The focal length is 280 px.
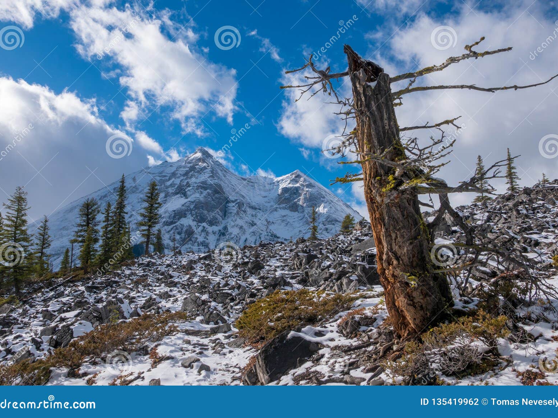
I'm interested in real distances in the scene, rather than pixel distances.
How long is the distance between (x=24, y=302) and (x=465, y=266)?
2932 centimetres

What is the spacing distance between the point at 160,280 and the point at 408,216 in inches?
873

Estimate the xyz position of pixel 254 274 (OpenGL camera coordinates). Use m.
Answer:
(-1.79, -4.84, -20.41)

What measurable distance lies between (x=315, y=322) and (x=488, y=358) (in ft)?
17.8

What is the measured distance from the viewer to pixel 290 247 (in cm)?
2986

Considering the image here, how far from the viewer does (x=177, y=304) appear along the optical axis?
1647 centimetres

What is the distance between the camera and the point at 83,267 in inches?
1341

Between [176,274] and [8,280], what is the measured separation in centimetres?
1818

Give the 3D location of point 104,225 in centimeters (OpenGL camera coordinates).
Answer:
(-2460, -233, -3950)

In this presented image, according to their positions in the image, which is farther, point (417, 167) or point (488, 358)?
point (417, 167)

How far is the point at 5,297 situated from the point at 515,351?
37498 millimetres

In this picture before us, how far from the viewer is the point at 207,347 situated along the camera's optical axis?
9986 mm

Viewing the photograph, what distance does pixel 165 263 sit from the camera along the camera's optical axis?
2965cm

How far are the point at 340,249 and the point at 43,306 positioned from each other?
21275 mm

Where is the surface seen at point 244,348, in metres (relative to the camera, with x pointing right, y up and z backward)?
(-1.17, -4.69, -9.32)

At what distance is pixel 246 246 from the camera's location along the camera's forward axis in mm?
33758

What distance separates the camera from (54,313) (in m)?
16.6

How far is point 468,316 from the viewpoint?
207 inches

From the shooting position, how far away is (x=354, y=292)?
1129 centimetres
